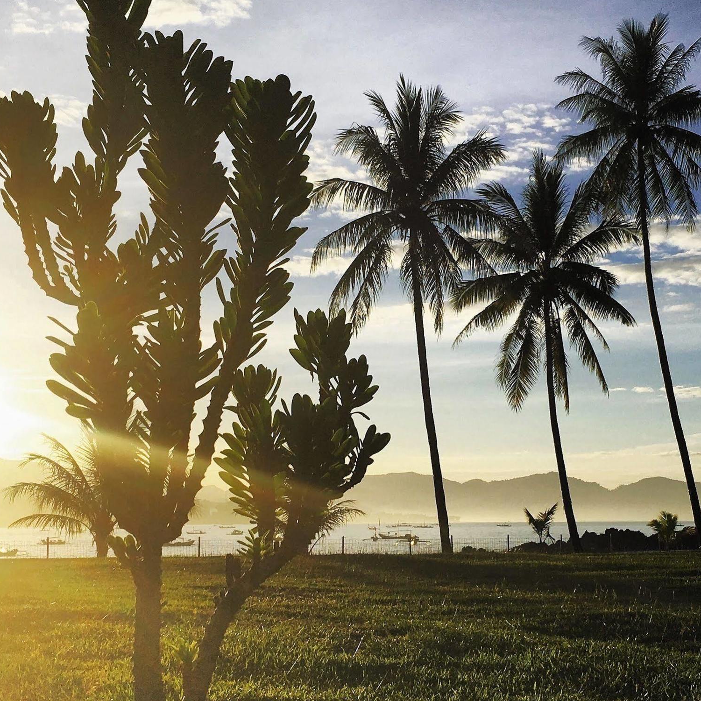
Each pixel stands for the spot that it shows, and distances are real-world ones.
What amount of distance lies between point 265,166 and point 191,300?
113cm

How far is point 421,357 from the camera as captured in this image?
2556 centimetres

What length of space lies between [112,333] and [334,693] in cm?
404

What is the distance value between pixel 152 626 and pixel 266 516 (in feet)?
3.48

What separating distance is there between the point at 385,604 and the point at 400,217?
16.0m

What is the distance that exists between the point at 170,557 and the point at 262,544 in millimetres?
19793

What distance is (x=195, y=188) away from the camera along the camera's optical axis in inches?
207

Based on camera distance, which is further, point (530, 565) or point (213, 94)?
point (530, 565)

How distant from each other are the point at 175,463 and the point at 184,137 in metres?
2.33

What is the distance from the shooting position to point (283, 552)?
4.90 meters

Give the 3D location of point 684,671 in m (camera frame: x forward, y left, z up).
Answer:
(7.89, -3.68, -3.53)

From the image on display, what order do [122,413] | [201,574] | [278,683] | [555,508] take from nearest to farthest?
[122,413]
[278,683]
[201,574]
[555,508]

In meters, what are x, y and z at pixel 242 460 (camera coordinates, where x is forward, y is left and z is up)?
(4.91, 0.72, -0.74)

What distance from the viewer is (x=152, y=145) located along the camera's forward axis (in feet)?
17.7

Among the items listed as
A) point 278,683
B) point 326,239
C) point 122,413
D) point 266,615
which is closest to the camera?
point 122,413

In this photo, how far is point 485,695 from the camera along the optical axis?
265 inches

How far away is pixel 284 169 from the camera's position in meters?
5.39

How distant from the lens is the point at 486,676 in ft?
24.9

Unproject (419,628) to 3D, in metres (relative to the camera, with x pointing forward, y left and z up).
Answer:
(10.44, -1.00, -4.02)

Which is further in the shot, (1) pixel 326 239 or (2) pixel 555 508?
(2) pixel 555 508

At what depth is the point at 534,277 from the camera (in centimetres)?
2934

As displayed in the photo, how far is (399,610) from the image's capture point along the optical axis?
40.1 ft

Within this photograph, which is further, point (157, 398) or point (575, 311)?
point (575, 311)
